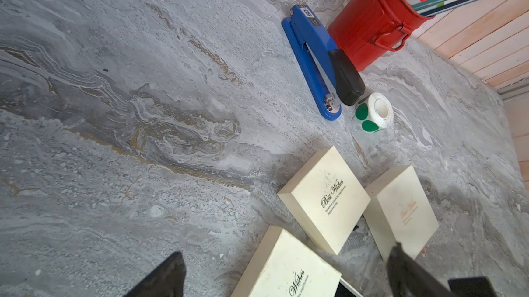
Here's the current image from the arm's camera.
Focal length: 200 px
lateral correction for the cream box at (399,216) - Right
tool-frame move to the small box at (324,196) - Right: 0.042 m; down: 0.060 m; forward: 0.108 m
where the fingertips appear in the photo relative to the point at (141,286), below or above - Above
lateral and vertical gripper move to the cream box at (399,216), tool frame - Right: 0.145 m; down: 0.109 m
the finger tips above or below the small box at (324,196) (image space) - Below
